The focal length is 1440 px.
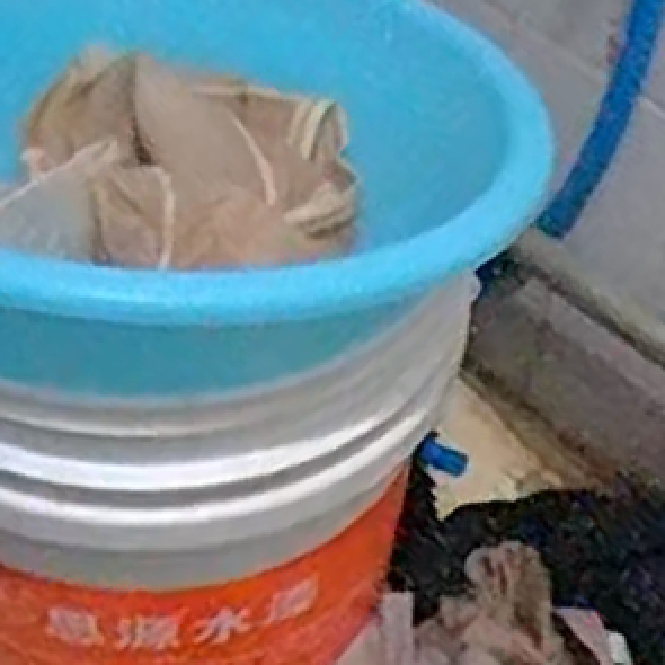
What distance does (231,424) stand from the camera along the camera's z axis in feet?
1.862

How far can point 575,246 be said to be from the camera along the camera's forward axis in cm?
91.2

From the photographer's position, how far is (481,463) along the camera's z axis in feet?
3.419

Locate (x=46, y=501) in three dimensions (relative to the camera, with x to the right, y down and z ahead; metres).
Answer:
(-0.120, 0.071, 0.595)

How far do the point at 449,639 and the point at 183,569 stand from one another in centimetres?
20.8

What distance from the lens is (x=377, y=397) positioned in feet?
1.963

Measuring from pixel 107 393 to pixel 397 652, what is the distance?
28.0 centimetres

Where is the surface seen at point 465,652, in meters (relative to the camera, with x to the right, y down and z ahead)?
(0.070, 0.170, 0.772)

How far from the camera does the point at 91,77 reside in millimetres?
718

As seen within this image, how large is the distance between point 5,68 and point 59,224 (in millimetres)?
146

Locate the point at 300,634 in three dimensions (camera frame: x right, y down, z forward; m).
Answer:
(-0.016, 0.151, 0.719)

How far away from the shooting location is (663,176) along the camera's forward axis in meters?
0.845

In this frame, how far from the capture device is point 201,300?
0.494 m

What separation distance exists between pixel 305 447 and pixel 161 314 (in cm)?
11.5

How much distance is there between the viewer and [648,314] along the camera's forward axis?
2.917 ft

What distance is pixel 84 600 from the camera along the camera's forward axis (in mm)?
650
